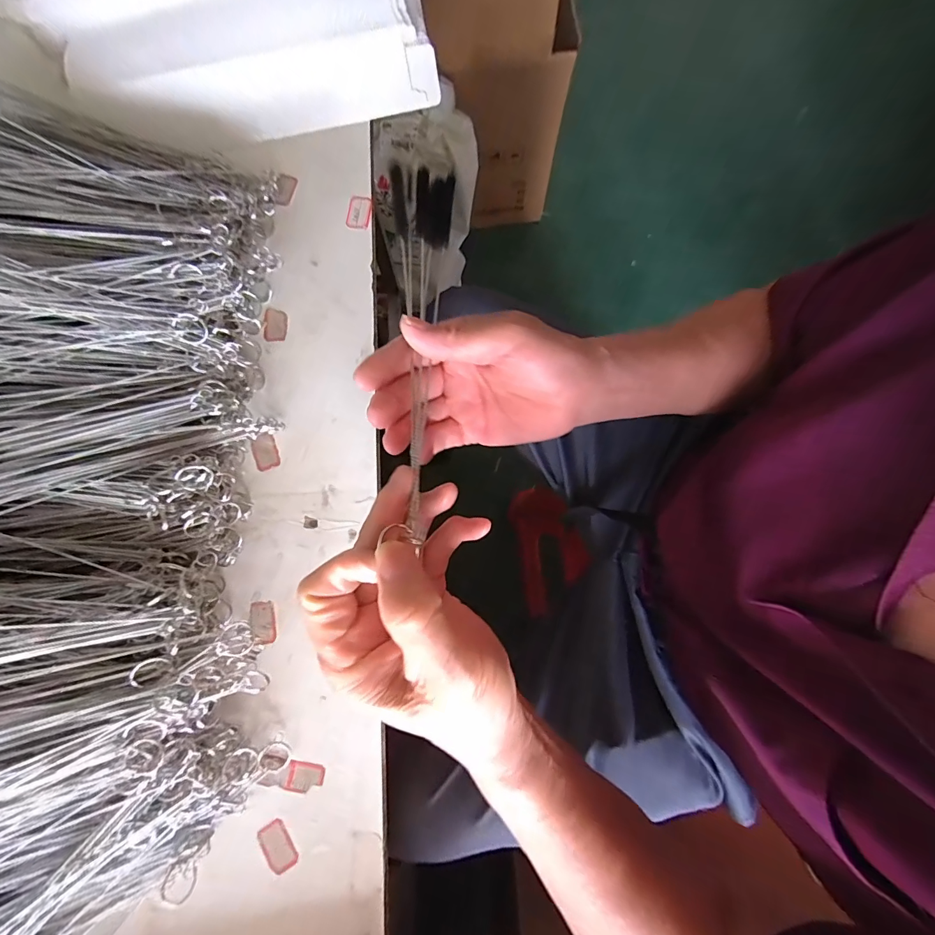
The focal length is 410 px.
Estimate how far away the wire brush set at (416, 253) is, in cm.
26.5
